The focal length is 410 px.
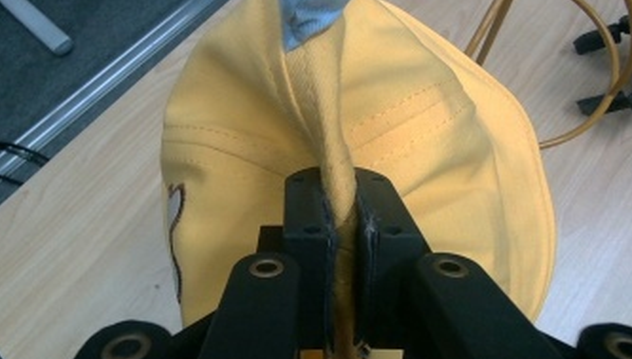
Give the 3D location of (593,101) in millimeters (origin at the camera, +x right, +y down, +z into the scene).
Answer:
(288, -81, 443)

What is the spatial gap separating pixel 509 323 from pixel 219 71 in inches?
4.46

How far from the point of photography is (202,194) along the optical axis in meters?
0.138

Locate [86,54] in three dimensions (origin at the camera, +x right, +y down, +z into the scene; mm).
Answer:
(-737, -402, 1292)

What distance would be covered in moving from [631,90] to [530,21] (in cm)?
13.3

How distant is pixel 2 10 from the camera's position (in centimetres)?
138.0

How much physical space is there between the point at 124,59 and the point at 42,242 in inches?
40.21

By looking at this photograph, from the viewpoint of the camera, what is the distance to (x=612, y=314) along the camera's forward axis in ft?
1.225

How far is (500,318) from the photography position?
2.41 inches

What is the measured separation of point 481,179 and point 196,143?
0.100 metres

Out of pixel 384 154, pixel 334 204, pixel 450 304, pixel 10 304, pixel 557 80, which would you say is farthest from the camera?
pixel 557 80

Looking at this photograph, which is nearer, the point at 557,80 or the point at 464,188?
the point at 464,188

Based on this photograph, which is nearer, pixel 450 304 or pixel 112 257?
pixel 450 304

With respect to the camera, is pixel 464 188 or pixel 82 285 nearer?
pixel 464 188

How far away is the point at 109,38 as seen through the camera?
4.313 feet

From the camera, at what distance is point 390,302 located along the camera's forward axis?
3.23 inches

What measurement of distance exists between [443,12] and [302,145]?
1.539 ft

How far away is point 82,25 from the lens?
4.397ft

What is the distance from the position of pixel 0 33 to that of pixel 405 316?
5.701 ft

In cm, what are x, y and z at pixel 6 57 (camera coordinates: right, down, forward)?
(-101.1, -39.8, 129.8)

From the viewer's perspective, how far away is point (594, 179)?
426mm

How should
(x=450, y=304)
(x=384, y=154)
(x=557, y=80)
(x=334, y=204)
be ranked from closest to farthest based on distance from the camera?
(x=450, y=304) < (x=334, y=204) < (x=384, y=154) < (x=557, y=80)

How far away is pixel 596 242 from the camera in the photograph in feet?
1.311
